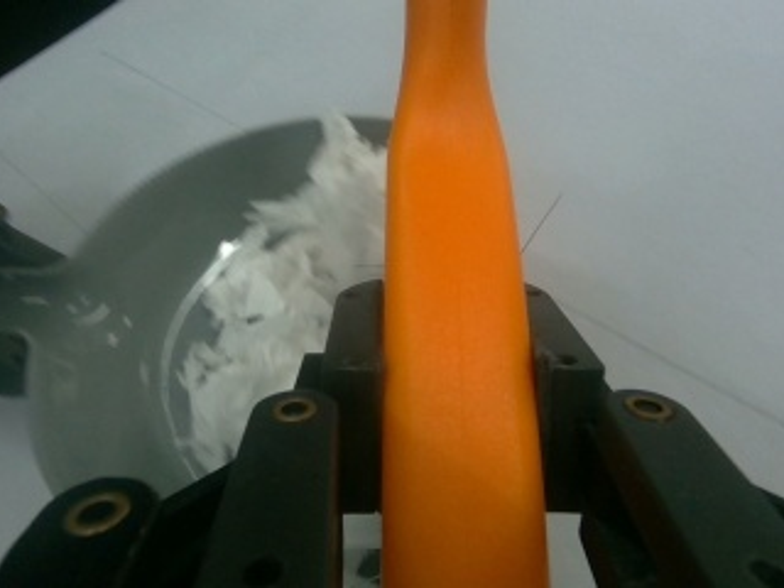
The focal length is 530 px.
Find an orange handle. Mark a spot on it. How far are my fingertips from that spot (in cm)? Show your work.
Where the fingertips would meet: at (433, 324), depth: about 11.2 cm
Orange handle: at (461, 476), depth: about 7.3 cm
Ahead = object depth - fingertip depth = 7.3 - 11.2 = -3.9 cm
Right of the fingertips: about 0.1 cm
Down from the fingertips: about 1.9 cm
Total distance = sqrt(ahead^2 + right^2 + down^2) = sqrt((-3.9)^2 + 0.1^2 + 1.9^2) = 4.3 cm
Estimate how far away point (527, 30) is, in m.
0.272
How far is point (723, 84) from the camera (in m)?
0.228
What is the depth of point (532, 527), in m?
0.071
